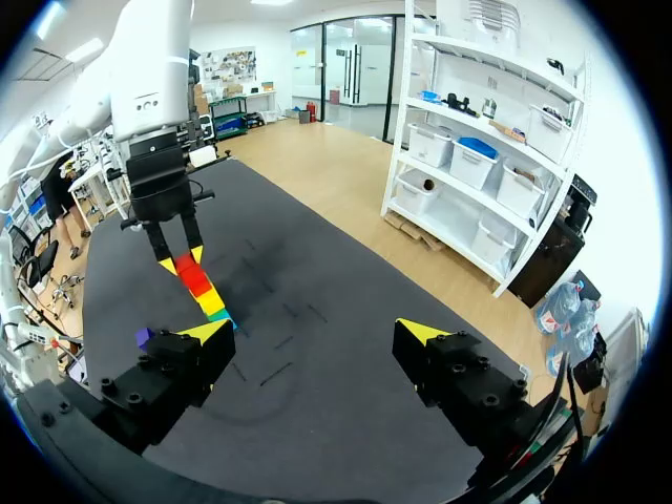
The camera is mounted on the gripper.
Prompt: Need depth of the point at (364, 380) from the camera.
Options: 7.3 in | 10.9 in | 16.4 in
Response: 10.9 in

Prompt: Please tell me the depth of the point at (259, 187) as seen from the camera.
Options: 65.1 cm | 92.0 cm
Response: 65.1 cm

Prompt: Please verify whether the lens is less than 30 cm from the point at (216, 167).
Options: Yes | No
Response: No

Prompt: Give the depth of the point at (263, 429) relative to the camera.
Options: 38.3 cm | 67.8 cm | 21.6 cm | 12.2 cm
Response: 21.6 cm

